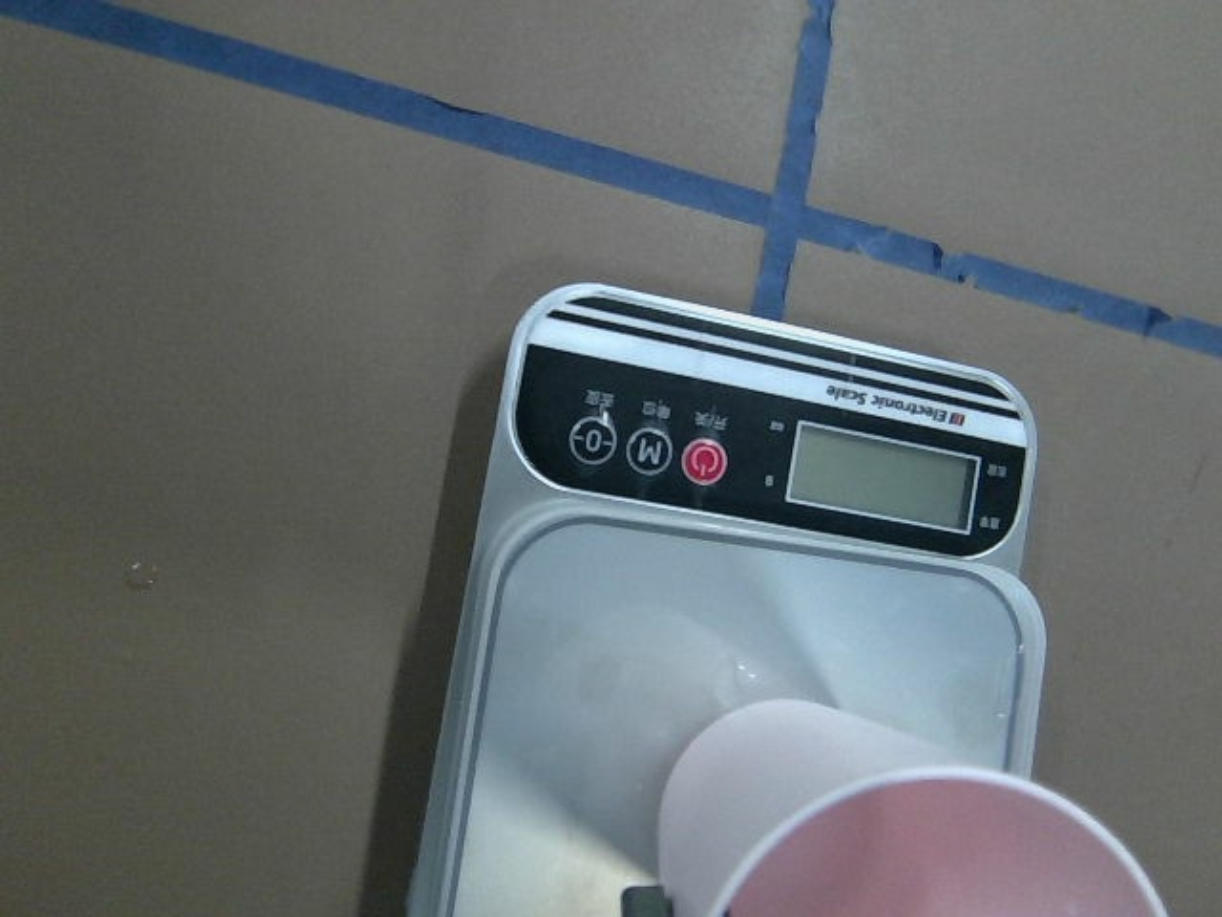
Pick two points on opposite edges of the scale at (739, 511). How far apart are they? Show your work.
True size ~ 15.0 cm
Opposite edges: (467, 593), (1038, 698)
Size in the image = sqrt((1038 - 467)**2 + (698 - 593)**2) = 581 px
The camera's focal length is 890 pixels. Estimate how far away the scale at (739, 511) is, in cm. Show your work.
Depth = focal length * true size / size in the image = 890 * 15.0 / 581 = 23.0 cm
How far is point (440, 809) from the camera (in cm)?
20.5
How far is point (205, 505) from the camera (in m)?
0.219
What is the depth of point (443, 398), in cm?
23.2
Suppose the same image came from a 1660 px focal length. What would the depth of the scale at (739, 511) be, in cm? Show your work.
Depth = focal length * true size / size in the image = 1660 * 15.0 / 581 = 42.9 cm
